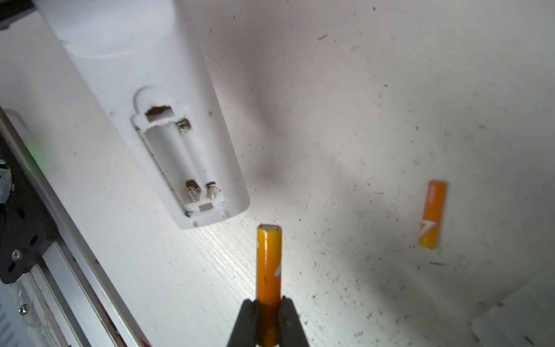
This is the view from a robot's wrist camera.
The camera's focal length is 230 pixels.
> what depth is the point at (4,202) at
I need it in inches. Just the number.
9.2
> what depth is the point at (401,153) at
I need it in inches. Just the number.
7.1
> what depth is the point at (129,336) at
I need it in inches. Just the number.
7.8
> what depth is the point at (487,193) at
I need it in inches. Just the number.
6.5
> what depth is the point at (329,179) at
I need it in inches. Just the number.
7.3
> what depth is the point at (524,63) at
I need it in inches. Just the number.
6.9
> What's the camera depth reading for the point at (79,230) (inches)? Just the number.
8.9
